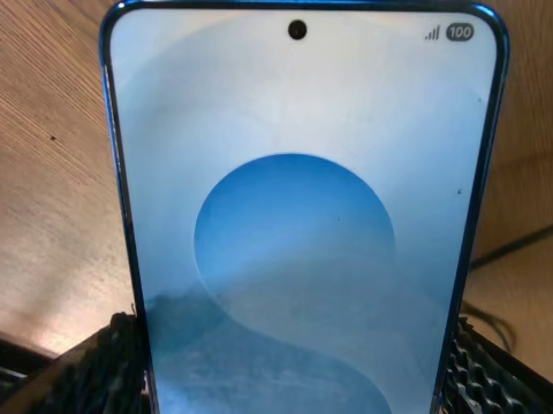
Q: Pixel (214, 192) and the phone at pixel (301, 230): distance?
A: 0.02 m
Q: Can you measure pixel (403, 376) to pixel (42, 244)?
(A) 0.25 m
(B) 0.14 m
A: A
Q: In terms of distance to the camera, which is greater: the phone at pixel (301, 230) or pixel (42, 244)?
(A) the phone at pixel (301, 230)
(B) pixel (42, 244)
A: B
